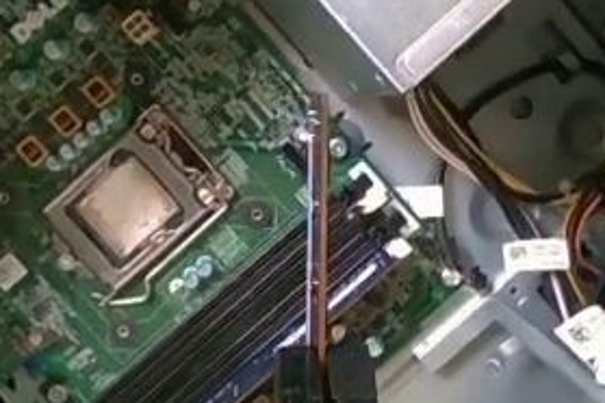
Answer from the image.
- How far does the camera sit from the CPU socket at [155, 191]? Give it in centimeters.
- 35.5 cm.
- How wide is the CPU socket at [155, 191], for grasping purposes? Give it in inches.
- 2.7 in.
